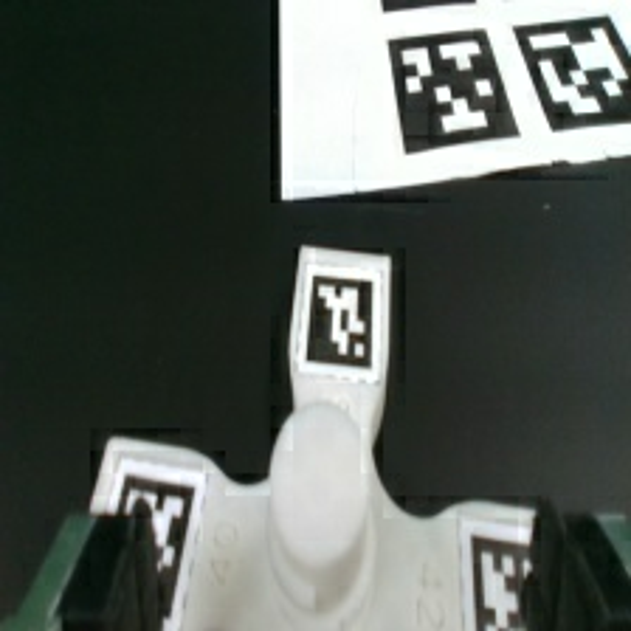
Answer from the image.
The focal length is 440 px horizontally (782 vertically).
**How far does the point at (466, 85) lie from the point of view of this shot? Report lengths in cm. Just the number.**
20.2

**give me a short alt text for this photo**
a white three-armed piece with square markers between gripper fingers on a black surface.

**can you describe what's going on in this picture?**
a pale three-armed piece with a rounded knob in the middle sits on a black surface, with a black and white square marker on each arm. dark gripper fingers with some green on them show at the bottom corners, on either side of the piece. at the top right there's part of a white sheet printed with more of those square markers.

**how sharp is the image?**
a bit soft and low-res

